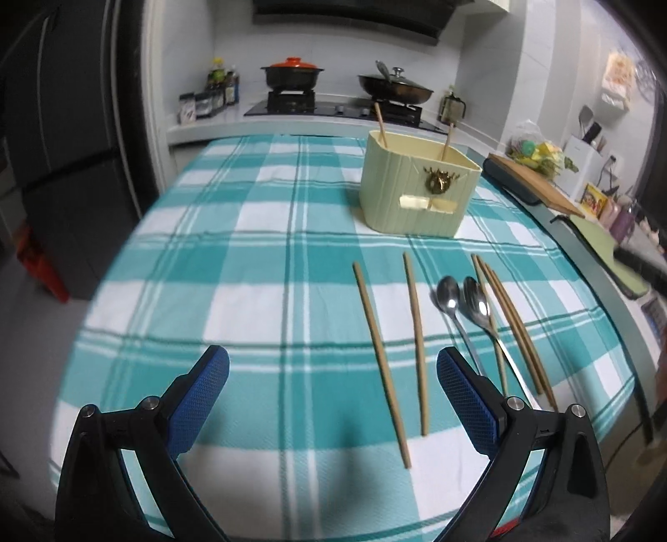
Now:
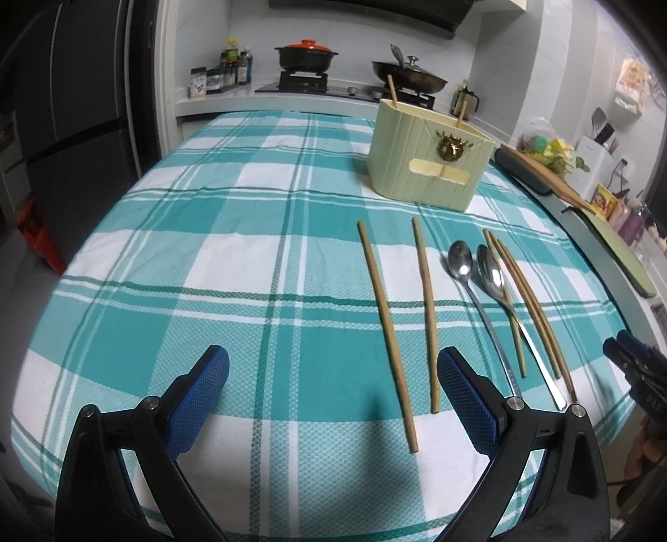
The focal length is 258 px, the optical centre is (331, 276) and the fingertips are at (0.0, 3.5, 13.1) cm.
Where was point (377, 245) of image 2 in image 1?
[372, 285]
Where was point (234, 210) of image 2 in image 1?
[237, 258]
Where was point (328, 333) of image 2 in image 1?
[333, 376]
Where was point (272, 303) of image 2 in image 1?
[283, 352]
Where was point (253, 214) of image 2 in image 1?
[256, 262]
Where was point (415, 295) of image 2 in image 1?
[407, 333]
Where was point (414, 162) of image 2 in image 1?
[404, 198]
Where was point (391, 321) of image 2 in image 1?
[386, 359]
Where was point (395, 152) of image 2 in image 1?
[385, 190]
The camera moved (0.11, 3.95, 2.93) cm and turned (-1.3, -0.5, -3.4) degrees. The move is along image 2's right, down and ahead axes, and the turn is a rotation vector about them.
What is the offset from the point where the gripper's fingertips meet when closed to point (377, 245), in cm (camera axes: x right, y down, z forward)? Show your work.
Same point in image 1: (372, 285)
Lens distortion: small
Without the rotation = (372, 285) rotated by (1.3, 0.5, 3.4) degrees = (374, 282)
Disparity in y = 282 - 245 = 37 px
Pixels from centre = 282 - 276 = 6 px
Depth = (focal length * move down - pixels from centre * move ahead) / disparity = (258 * 3.95 - 6 * 2.93) / 37 = (1019.1 - 17.58) / 37 = 1001.52 / 37 = 27.1 cm
Right of the camera = (x - centre x) * depth / focal length = (377 - 331) * 27.1 / 258 = 4.8 cm
Down from the camera = (y - centre y) * depth / focal length = (245 - 276) * 27.1 / 258 = -3.3 cm
Offset = (right, down, depth) - fingertips = (4.8, -3.3, 27.1) - (0.0, 3.5, 13.1) = (4.8, -6.8, 14.0) cm
Would the fingertips close on that exact spot? no
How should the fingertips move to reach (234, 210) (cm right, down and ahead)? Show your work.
Same point in image 1: (237, 258)
Lens distortion: too large to triangulate
Estimated depth ~ 27.5 cm
Right of the camera ~ -11.2 cm
Down from the camera ~ -7.6 cm
Offset = (right, down, depth) - fingertips = (-11.2, -7.6, 27.5) - (0.0, 3.5, 13.1) = (-11.2, -11.1, 14.4) cm
Would the fingertips close on that exact spot? no
